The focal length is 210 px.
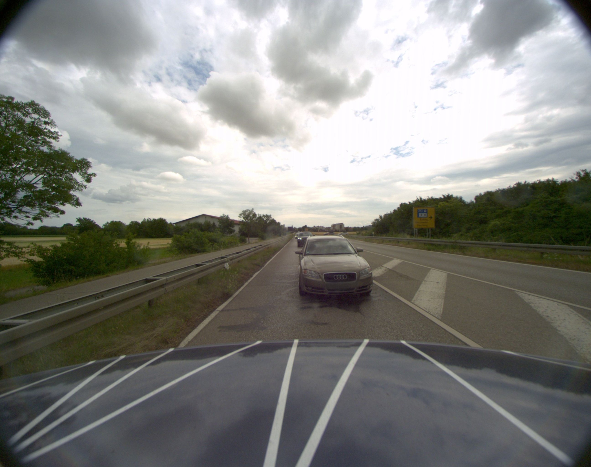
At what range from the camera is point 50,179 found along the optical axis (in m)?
6.58

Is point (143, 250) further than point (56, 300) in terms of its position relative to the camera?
Yes

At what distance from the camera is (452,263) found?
9669 mm

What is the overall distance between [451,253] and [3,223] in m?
20.3

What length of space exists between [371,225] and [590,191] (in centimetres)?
3109

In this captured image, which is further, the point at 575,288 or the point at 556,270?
the point at 556,270

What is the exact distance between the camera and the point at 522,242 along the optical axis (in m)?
17.2

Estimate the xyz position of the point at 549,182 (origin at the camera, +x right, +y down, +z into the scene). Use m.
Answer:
(24.66, -5.21, 20.23)

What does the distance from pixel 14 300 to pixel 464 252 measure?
19.2 meters

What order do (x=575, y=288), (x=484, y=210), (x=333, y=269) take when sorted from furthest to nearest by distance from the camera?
(x=484, y=210)
(x=575, y=288)
(x=333, y=269)

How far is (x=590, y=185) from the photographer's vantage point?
1594 cm

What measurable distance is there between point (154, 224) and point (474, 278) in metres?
89.9

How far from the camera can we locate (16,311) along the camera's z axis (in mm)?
5065

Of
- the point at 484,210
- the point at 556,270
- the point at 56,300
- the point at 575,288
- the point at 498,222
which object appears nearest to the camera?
the point at 575,288

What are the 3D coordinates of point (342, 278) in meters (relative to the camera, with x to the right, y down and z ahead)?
(0.96, 0.91, 4.40)

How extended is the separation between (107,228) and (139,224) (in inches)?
479

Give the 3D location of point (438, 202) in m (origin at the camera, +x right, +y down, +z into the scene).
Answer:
(21.73, -5.05, 31.73)

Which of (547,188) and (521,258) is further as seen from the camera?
(547,188)

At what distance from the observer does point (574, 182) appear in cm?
1718

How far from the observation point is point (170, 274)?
942 cm

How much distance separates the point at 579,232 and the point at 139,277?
2623 cm

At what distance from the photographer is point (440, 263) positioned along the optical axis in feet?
32.4

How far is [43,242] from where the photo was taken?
170ft
